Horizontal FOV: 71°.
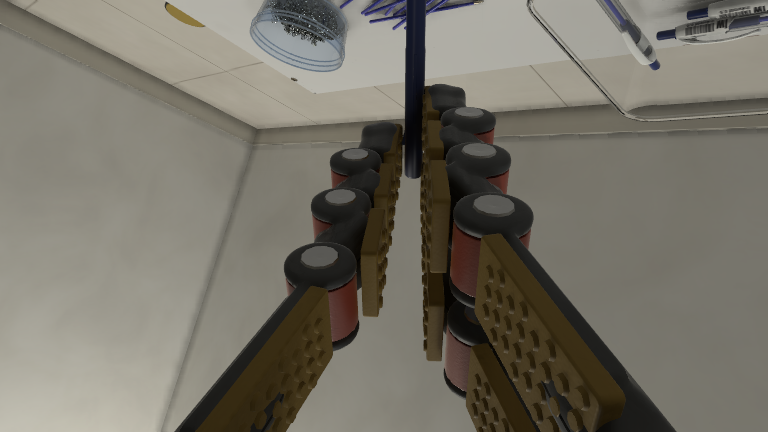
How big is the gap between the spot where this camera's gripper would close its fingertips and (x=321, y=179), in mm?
1916

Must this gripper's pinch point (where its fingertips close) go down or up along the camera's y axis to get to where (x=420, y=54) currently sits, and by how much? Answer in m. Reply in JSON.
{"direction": "up", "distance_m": 0.035}

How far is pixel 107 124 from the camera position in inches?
79.64

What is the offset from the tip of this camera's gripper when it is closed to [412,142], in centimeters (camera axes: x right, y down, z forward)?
(0.1, -1.0, 0.8)

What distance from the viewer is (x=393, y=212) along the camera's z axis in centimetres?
14.9

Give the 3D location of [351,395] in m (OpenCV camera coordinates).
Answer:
(-0.099, 0.549, 1.639)

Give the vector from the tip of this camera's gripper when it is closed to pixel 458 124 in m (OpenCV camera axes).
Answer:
(0.011, -0.010, -0.028)

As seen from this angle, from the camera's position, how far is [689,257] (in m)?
1.144

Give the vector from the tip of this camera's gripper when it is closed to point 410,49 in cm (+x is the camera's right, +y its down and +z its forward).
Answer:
(0.0, -3.6, -0.6)

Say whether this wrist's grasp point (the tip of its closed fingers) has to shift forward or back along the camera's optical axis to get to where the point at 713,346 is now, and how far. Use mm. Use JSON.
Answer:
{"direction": "forward", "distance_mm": 899}

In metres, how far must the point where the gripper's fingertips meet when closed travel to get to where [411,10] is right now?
0.047

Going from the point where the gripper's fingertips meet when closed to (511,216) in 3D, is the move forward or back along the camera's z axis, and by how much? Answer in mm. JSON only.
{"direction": "back", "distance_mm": 71}

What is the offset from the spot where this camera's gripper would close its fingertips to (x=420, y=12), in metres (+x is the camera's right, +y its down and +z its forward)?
(0.002, -0.045, -0.011)

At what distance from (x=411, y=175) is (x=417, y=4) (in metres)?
0.055

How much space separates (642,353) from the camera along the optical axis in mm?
1147

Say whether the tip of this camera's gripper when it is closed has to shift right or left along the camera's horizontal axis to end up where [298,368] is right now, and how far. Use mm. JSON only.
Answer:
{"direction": "left", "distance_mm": 24}

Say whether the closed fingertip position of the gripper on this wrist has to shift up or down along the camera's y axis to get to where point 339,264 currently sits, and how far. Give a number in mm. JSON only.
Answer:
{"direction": "down", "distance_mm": 24}

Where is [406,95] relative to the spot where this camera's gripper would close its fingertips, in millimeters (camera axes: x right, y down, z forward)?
(-1, -24, 2)
